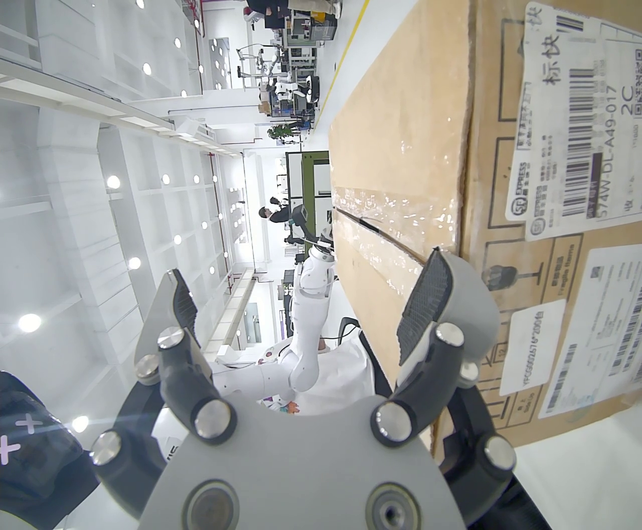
[INFO] lens-to-point (306, 82) distance: 4.85 m
[INFO] greater camera distance (point (201, 78), point (78, 156)): Point (201, 78)
[INFO] direct distance point (306, 82)–point (78, 156): 4.33 m
[INFO] far object point (447, 365) vs point (99, 346): Point (99, 346)
[INFO] point (132, 225) z-depth: 4.38 m
[INFO] range to point (210, 320): 6.10 m
[INFO] measured distance point (99, 346) to point (201, 78): 6.44 m
[INFO] Euclidean point (447, 365)–point (132, 225): 5.48 m
